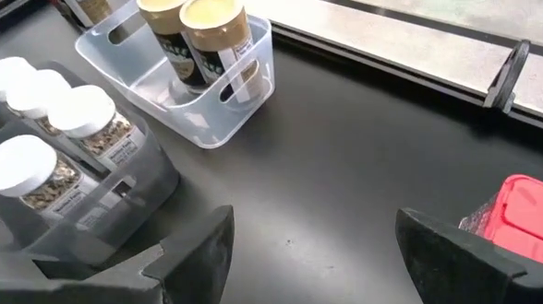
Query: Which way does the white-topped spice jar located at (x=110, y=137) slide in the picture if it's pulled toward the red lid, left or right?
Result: Right
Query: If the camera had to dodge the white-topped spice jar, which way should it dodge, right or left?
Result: Right
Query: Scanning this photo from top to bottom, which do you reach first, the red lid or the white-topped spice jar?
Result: The white-topped spice jar
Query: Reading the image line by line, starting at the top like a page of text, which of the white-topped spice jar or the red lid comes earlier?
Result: The white-topped spice jar
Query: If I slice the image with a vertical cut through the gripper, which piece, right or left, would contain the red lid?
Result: Right
